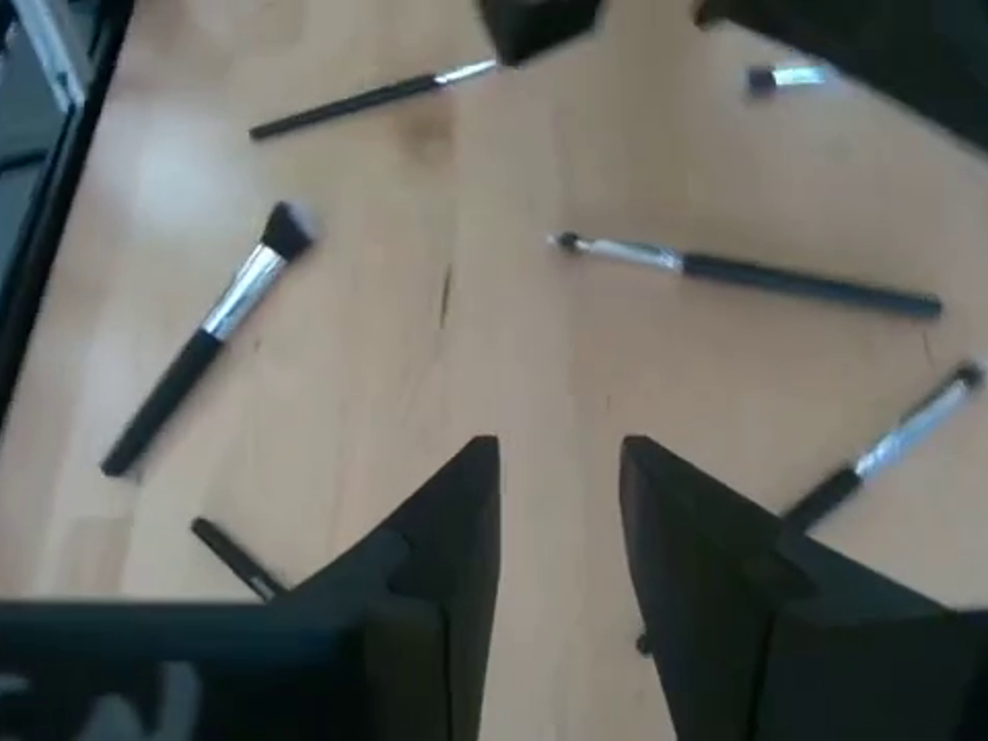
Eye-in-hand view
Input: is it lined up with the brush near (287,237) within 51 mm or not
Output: No
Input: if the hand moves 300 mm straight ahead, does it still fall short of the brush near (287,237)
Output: No
